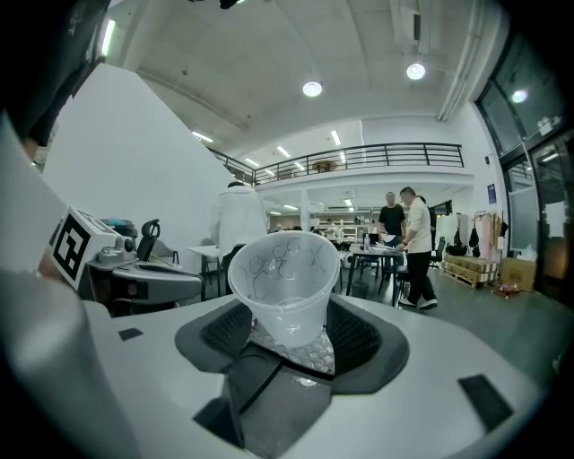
Prompt: Is it more than 8 meters from the camera to the spot at pixel (359, 152)? Yes or no?
Response: No

Prompt: Checking: how far is the spot at pixel (366, 272) from my camera right now (m)? A rough figure will do.
Response: 2.8 meters

Prompt: i need the depth for the spot at pixel (211, 168)
Answer in m. A rough figure will do.
Response: 2.4 meters

Prompt: What is the distance between the camera and the spot at pixel (398, 136) (m)? A rough figure will do.
Response: 2.9 meters

Prompt: Need the closer of the spot at pixel (184, 196) and the spot at pixel (255, 352) to the camera.
Response: The spot at pixel (255, 352)

Prompt: So how far away from us is the spot at pixel (314, 176) in this picture (m)? A rough figure will do.
Response: 3.9 meters

